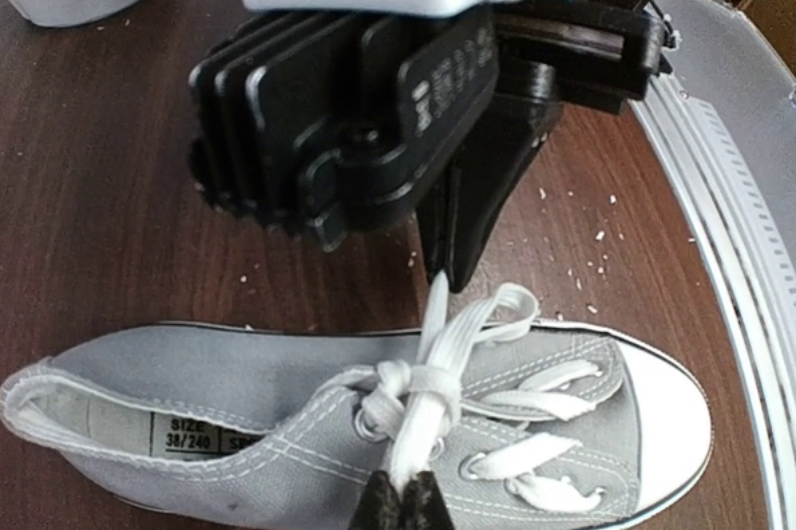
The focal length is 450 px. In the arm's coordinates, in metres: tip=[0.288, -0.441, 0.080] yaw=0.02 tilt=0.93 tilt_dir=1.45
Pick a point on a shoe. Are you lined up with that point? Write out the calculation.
Shoe: at (559, 432)
Spot straight below the gripper: (364, 487)
Gap right in the picture ~ 0.054 m
Gap up in the picture ~ 0.015 m
Picture right, in the arm's axes = (cos(yaw), sin(yaw)) = (cos(0.02), sin(0.02)) = (1.000, 0.020)
Picture up, in the arm's axes = (-sin(yaw), cos(yaw)) = (-0.020, 1.000)
Move = gap right * picture right + gap up * picture up = 0.054 * (1.000, 0.020) + 0.015 * (-0.020, 1.000) = (0.054, 0.016) m
Target = tip + move = (0.288, -0.441) + (0.054, 0.016) = (0.342, -0.425) m
Distance to move = sqrt(0.054**2 + 0.016**2) = 0.056 m
Lined up (within 0.02 m)? 0.056 >= 0.02, so no
